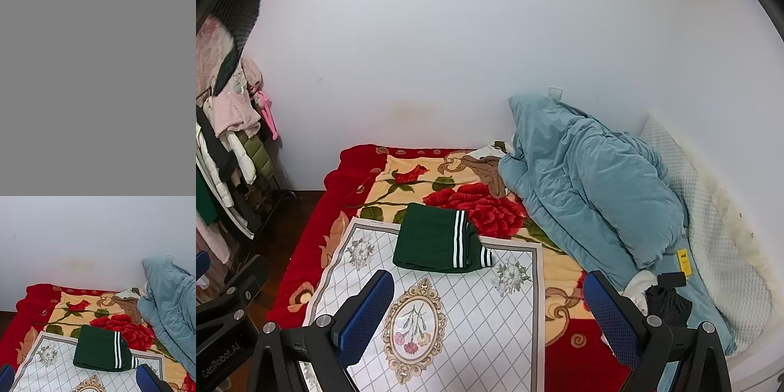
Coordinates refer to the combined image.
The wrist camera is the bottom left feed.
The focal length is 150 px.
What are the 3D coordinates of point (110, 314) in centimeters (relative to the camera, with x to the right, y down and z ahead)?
(8.8, 14.8, 105.2)

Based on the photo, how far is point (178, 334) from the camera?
764 mm

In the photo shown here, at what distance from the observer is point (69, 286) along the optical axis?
4.306ft

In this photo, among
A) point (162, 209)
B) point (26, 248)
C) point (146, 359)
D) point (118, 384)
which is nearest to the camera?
point (118, 384)

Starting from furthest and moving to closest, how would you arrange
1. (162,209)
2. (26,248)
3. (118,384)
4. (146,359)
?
1. (26,248)
2. (162,209)
3. (146,359)
4. (118,384)

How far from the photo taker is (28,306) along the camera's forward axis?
3.393 feet

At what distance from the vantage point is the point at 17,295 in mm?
1380

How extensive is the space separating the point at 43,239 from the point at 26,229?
17.9 centimetres

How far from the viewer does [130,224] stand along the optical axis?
1006 millimetres

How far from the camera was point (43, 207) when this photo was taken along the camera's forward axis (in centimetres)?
94.6

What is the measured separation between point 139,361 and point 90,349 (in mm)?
288

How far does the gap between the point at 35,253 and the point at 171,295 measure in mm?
1093

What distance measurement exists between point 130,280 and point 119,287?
4.63 inches

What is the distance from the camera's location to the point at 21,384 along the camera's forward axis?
549 mm

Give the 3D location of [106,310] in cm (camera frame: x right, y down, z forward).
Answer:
(6.7, 11.7, 109.5)

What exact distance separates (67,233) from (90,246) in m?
0.210

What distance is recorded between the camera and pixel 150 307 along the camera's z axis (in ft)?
3.237

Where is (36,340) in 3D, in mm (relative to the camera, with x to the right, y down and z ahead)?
(-363, 271, 796)

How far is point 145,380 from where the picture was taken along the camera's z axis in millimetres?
93

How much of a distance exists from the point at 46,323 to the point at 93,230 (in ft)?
2.483

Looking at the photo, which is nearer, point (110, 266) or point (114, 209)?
point (114, 209)

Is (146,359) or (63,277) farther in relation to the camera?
(63,277)
